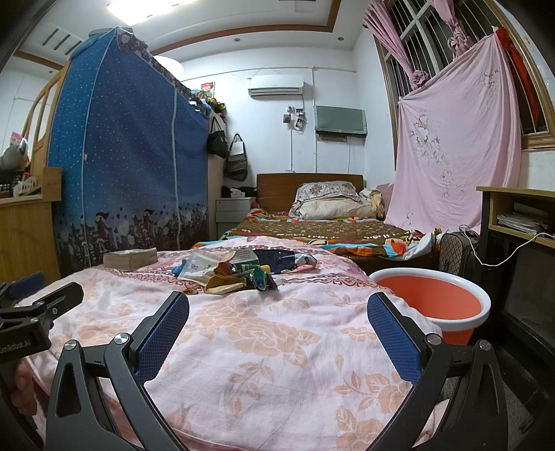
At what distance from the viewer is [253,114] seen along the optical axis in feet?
8.84

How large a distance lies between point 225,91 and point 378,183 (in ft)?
8.25

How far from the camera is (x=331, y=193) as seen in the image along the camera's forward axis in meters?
2.28

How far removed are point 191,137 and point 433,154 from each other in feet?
6.41

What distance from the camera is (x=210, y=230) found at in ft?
7.22

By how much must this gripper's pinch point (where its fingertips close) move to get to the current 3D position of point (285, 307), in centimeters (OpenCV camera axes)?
(1.1, 4.8, 9.9)

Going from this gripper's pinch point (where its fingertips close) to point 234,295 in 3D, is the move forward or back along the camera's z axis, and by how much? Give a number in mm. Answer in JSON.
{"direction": "forward", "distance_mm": 113}

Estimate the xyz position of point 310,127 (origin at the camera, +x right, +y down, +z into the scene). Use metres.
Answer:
(0.484, -1.436, 2.677)

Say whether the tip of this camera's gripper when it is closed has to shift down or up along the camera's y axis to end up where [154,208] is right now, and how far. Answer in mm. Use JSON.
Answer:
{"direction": "up", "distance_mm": 174}

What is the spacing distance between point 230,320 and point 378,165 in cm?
258.2

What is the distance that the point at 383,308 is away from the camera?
9.1 centimetres

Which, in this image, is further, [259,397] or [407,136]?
[407,136]

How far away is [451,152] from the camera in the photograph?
3.212 feet

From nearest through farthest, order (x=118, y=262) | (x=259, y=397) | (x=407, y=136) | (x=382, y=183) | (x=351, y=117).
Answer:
1. (x=259, y=397)
2. (x=118, y=262)
3. (x=407, y=136)
4. (x=382, y=183)
5. (x=351, y=117)

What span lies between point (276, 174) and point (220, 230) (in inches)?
40.95

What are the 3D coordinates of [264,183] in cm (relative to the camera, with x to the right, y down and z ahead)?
(-14.5, -62.9, 276.3)

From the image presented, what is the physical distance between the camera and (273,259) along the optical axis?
1.169 feet

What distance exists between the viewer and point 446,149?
3.343ft

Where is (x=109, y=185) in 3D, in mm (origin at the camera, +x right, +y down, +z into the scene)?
(-776, -218, 761)

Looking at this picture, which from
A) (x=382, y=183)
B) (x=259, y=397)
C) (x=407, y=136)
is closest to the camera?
(x=259, y=397)

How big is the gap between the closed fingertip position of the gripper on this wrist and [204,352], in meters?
0.08

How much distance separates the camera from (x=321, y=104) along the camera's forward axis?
260.8 cm

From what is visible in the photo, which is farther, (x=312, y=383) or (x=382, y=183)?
(x=382, y=183)

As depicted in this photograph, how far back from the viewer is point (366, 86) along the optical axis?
2.22 meters

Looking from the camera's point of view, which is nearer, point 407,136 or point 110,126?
point 110,126

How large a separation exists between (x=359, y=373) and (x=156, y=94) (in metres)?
1.58

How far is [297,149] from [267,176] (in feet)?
1.82
